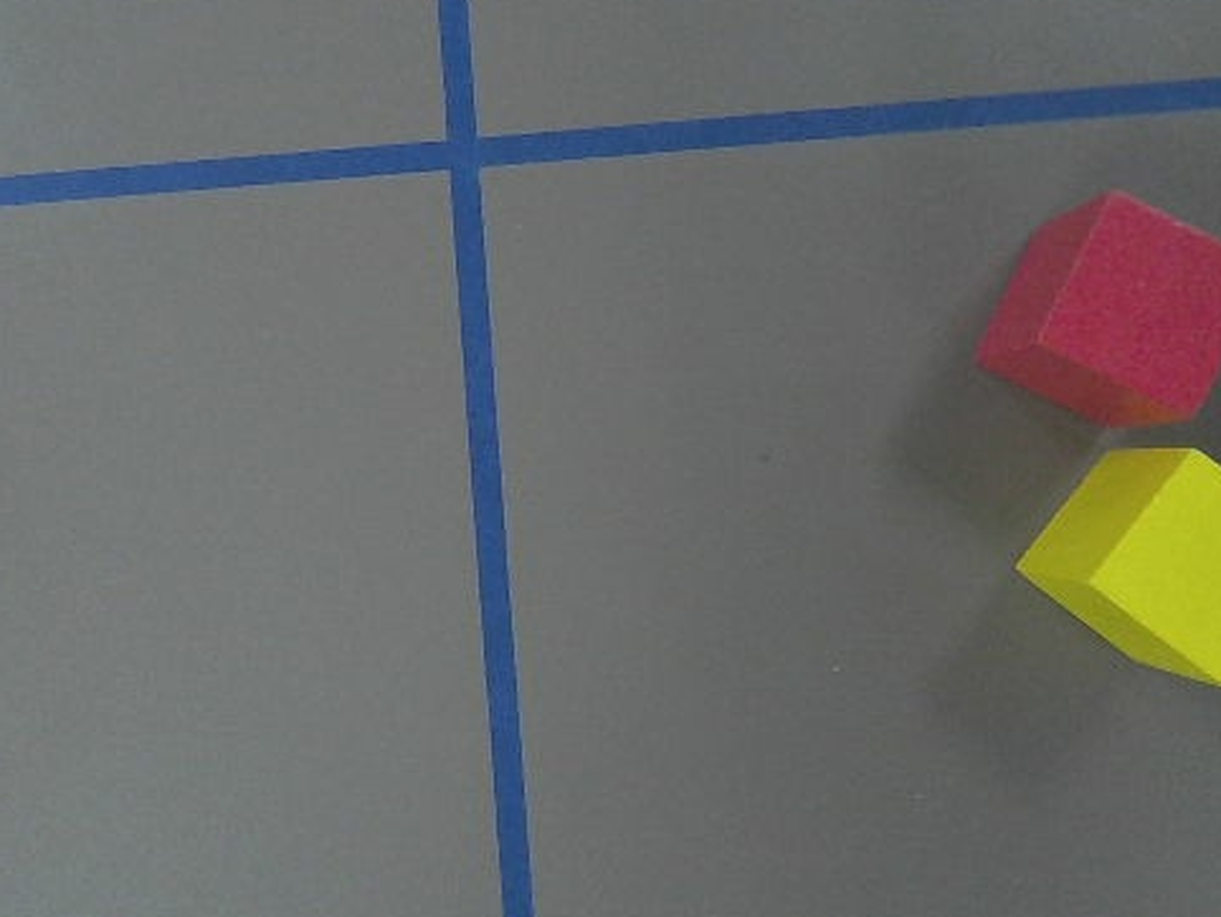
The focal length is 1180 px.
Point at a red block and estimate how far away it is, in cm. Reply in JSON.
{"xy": [1123, 312], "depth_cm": 33.3}
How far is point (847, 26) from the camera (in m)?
0.39
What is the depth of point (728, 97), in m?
0.39
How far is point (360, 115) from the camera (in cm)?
39.3
